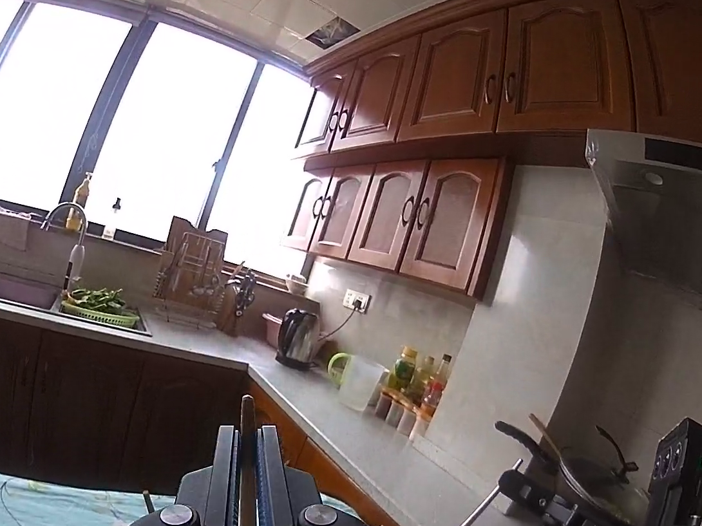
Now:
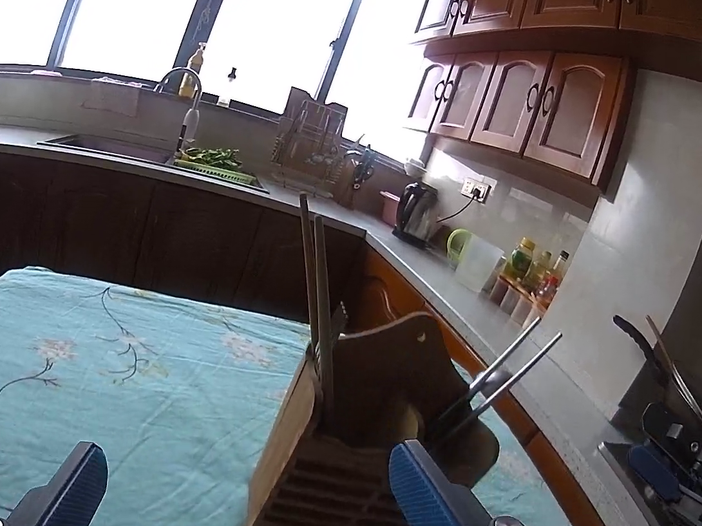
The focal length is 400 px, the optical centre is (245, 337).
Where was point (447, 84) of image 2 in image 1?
[325, 200]
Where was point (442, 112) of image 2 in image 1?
[320, 230]
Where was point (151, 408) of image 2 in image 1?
out of view
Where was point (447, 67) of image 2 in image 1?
[326, 181]
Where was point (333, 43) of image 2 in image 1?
[215, 164]
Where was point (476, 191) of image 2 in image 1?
[357, 302]
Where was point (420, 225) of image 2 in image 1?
[302, 346]
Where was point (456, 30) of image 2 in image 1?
[334, 145]
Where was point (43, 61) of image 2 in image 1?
out of view
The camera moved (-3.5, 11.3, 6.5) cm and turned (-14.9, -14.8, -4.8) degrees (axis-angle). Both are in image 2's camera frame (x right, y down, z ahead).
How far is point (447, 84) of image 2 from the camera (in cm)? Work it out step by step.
In image 1: (325, 200)
Lens distortion: too large to triangulate
Estimated depth ≈ 138.9 cm
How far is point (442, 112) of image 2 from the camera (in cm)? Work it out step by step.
In image 1: (320, 230)
Lens distortion: too large to triangulate
Estimated depth ≈ 143.4 cm
